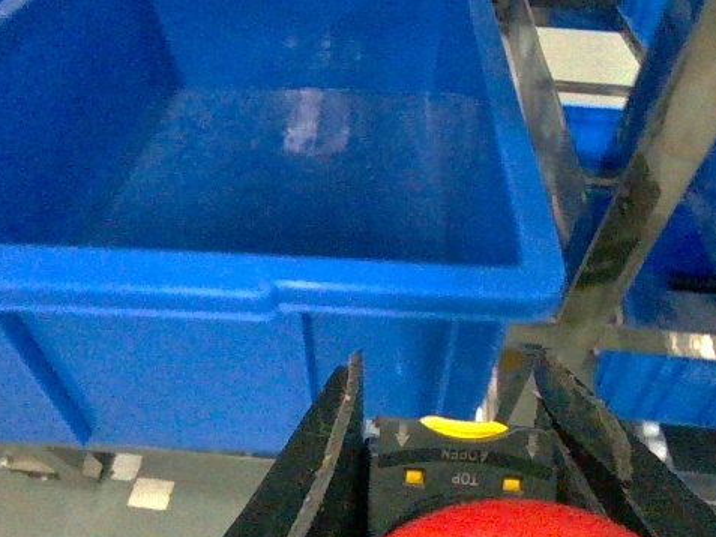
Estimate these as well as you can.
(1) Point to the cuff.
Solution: I can't see the cuff here.
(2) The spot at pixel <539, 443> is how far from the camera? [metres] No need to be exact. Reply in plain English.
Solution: The camera is separated from the spot at pixel <539, 443> by 0.08 m.
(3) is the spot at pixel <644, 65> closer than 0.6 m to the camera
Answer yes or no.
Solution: Yes.
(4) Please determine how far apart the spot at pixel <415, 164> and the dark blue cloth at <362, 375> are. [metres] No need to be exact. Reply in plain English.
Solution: I don't see a dark blue cloth.
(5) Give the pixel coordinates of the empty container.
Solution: <245, 287>
